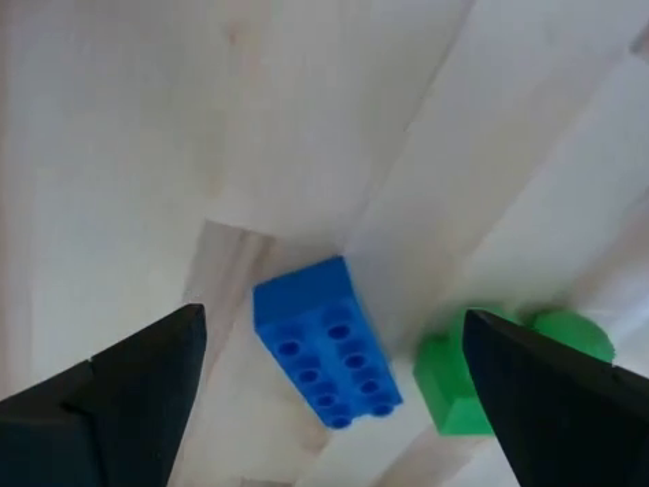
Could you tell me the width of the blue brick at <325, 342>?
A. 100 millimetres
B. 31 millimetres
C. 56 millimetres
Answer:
B
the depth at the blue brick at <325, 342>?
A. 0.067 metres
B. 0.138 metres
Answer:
B
